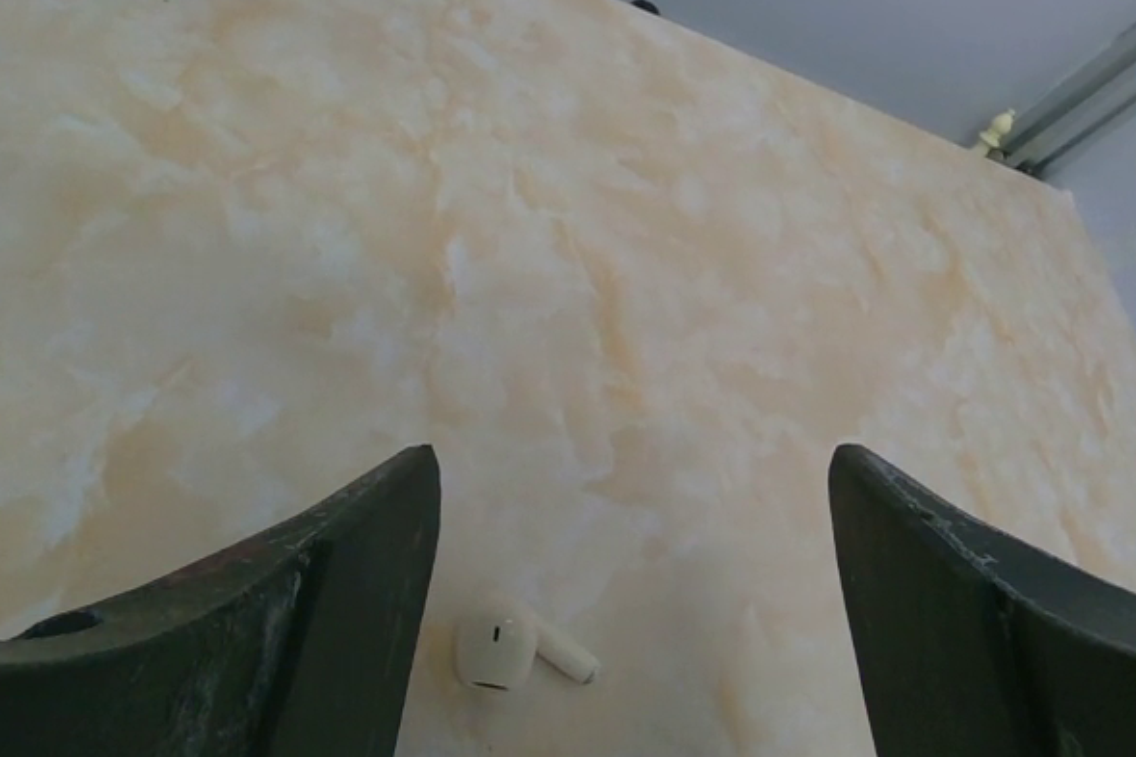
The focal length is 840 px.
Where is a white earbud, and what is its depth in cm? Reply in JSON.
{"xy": [505, 634], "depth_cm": 16.6}
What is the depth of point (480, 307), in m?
0.206
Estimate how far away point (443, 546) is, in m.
0.172
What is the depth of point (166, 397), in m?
0.155
